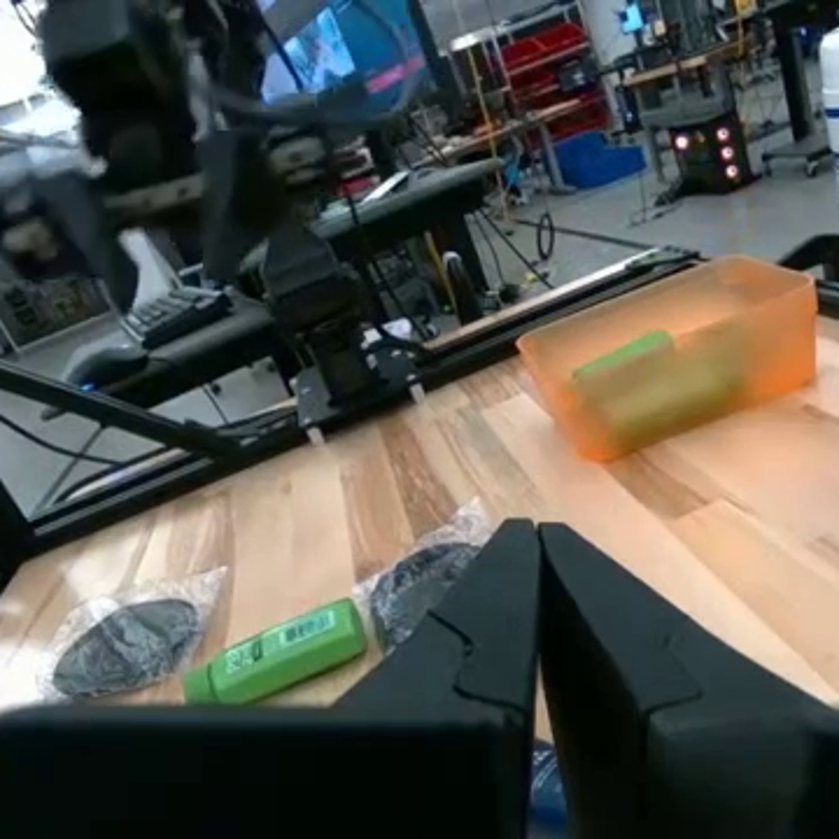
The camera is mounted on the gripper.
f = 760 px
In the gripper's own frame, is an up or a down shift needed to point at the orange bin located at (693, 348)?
Down

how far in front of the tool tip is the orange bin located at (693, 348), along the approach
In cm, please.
About 36.6 cm

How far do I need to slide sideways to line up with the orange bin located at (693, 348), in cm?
Right by 13.2 cm

